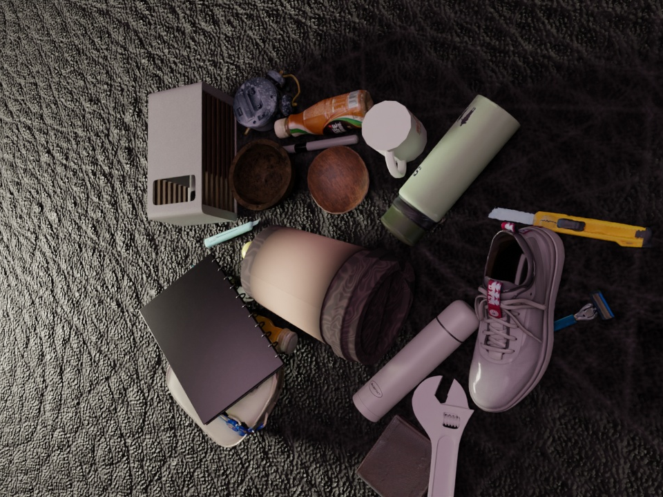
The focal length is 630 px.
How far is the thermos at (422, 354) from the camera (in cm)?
93.9
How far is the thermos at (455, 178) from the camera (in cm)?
93.2
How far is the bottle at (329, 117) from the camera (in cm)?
104.7
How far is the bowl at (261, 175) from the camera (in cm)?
109.2
